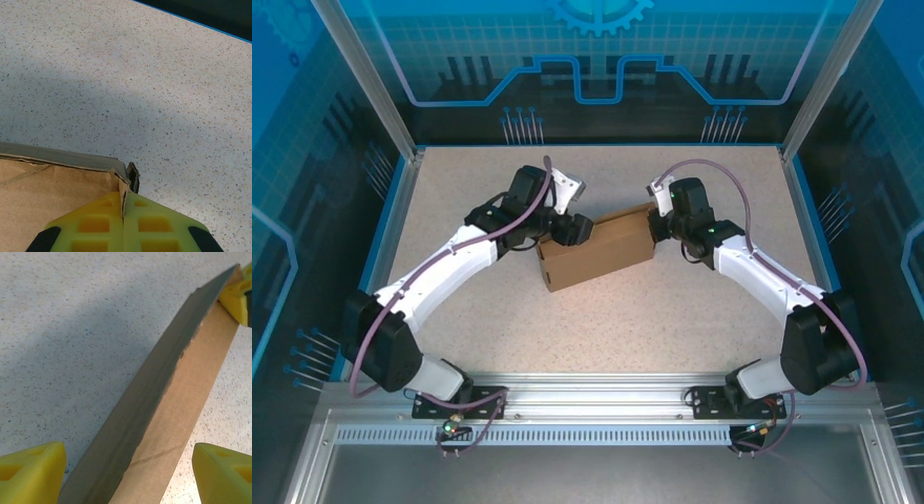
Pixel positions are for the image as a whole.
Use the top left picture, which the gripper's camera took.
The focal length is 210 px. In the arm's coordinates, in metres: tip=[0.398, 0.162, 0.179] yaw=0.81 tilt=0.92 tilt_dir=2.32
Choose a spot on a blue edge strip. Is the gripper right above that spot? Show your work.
Blue edge strip: at (216, 29)
Going straight down, the gripper lands at: (113, 220)
Gap right in the picture: about 0.195 m
Gap up in the picture: about 0.336 m
Picture right, in the arm's axes = (cos(yaw), sin(yaw)) = (cos(0.81), sin(0.81)) = (0.689, 0.724)
Picture up, in the arm's axes = (-sin(yaw), cos(yaw)) = (-0.724, 0.689)
Move = gap right * picture right + gap up * picture up = 0.195 * (0.689, 0.724) + 0.336 * (-0.724, 0.689) = (-0.109, 0.373) m
New position = tip + move = (0.398, 0.162) + (-0.109, 0.373) = (0.289, 0.535) m
Distance to move = sqrt((-0.109)^2 + 0.373^2) = 0.389 m
Lined up (within 0.02 m)? 0.389 >= 0.02, so no
